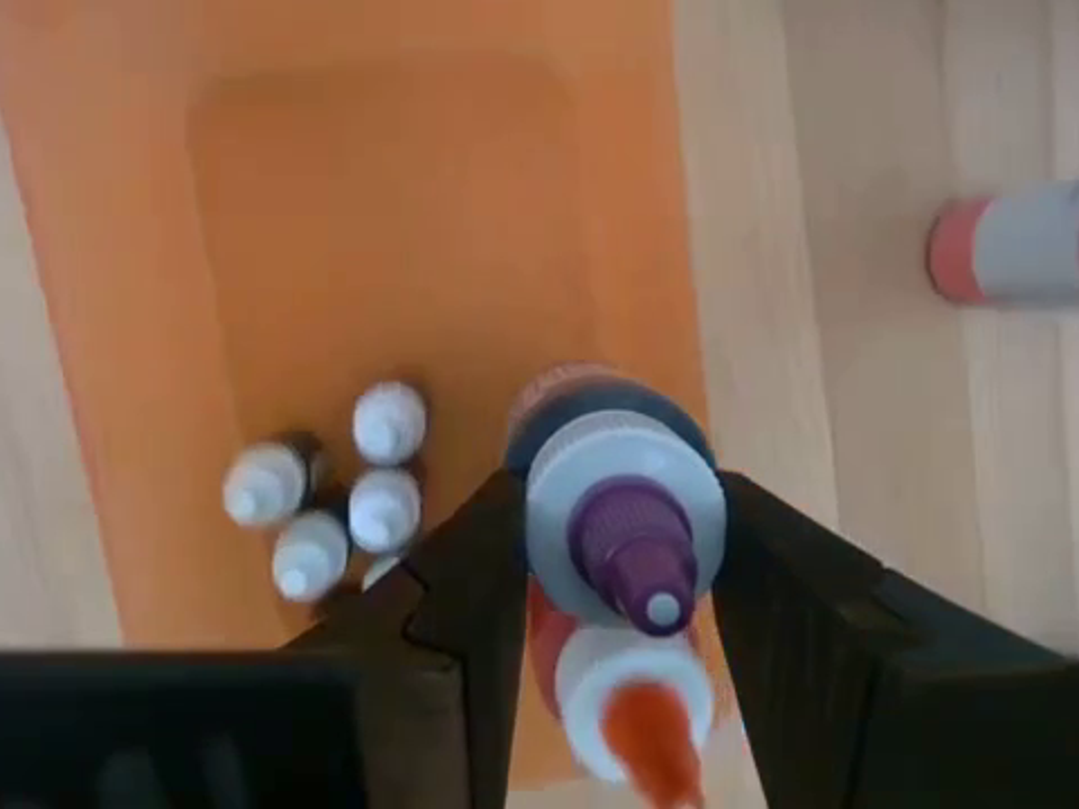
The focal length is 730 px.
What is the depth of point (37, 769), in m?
0.036
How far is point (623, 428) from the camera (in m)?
0.094
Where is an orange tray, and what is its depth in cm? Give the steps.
Pixel: (351, 189)
Edges: (56, 330), (690, 272)
Span in the image = sqrt((690 - 56)^2 + (330 - 272)^2) = 637 px
Physical span ≈ 17.8 cm
Distance = focal length * physical span / span in the image = 730 * 17.8 / 637 = 20.4 cm
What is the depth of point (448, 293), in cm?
20.8
